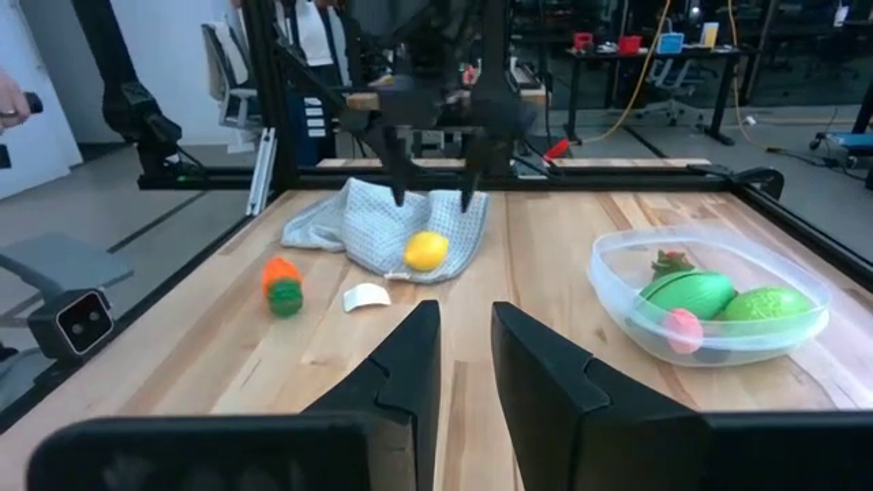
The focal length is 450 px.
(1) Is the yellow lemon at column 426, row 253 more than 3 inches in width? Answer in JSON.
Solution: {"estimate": false}
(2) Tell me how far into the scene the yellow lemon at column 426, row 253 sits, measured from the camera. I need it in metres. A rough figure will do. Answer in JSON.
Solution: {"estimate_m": 0.48}
